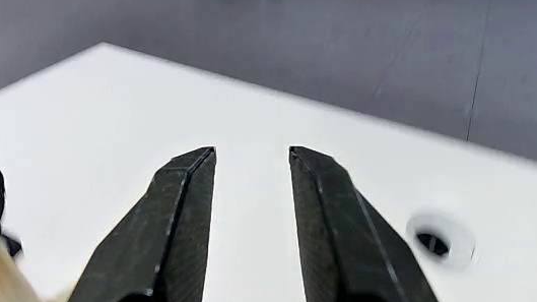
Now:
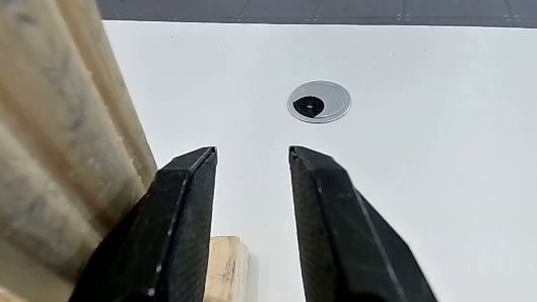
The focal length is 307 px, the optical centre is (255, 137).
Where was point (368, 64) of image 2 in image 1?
[490, 197]
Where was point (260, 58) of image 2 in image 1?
[368, 157]
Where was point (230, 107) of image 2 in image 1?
hidden
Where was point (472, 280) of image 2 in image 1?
out of view
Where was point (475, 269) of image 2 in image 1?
out of view
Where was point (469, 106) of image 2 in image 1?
out of view
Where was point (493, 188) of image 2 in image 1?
out of view
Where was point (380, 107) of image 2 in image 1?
[507, 254]
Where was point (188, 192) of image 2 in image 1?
on the gripper
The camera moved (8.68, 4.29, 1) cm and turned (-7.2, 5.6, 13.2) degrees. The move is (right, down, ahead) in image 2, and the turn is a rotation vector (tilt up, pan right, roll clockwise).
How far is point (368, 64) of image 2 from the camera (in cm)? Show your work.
Same point in image 1: (490, 197)
Lens distortion: small
Without the rotation = (490, 197) rotated by (7.2, -5.6, -13.2) degrees = (447, 108)
Disparity in x = 447 - 368 = 79 px
Pixels from centre = 447 - 255 = 192 px
Depth = (focal length * move right - pixels from centre * move ahead) / disparity = (307 * 8.68 - 192 * 1) / 79 = (2664.76 - 192) / 79 = 2472.76 / 79 = 31.3 cm
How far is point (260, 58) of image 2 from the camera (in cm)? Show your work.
Same point in image 1: (368, 157)
Lens distortion: small
Without the rotation = (368, 157) rotated by (7.2, -5.6, -13.2) degrees = (333, 96)
Disparity in x = 333 - 260 = 73 px
Pixels from centre = 333 - 255 = 78 px
Depth = (focal length * move right - pixels from centre * move ahead) / disparity = (307 * 8.68 - 78 * 1) / 73 = (2664.76 - 78) / 73 = 2586.76 / 73 = 35.4 cm
